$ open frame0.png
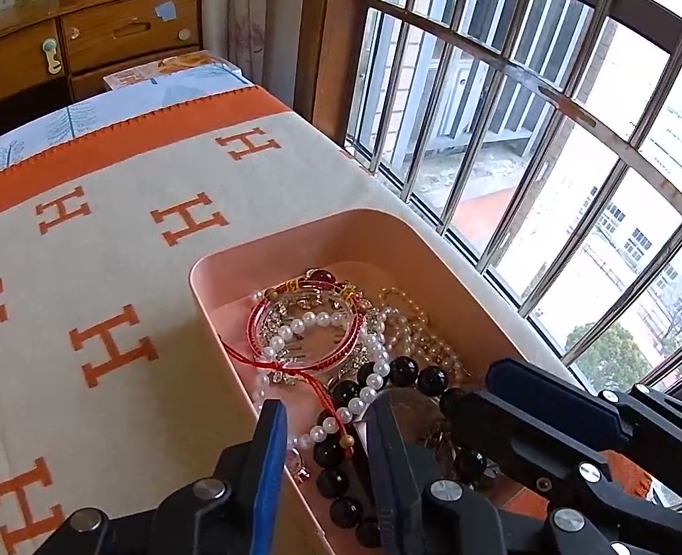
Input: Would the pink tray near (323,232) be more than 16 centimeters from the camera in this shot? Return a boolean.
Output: true
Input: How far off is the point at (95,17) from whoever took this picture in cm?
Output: 65.0
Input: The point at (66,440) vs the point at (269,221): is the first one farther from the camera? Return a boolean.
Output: false
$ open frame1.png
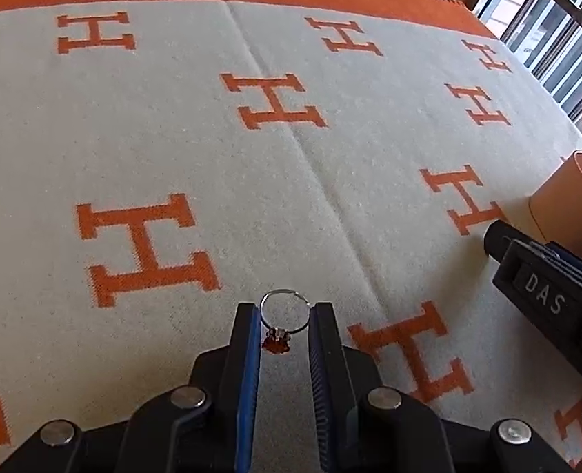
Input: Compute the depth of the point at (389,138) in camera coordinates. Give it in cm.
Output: 23.2
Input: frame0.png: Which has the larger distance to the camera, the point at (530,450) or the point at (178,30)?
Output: point at (178,30)
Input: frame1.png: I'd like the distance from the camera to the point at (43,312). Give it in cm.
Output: 12.7
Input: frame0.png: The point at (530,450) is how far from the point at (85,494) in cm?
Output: 19.8
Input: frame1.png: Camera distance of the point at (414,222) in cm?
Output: 20.3
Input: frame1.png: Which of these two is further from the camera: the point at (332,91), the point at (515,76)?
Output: point at (515,76)
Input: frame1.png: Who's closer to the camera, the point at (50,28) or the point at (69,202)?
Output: point at (69,202)
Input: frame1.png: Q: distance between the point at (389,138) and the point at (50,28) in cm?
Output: 21.2
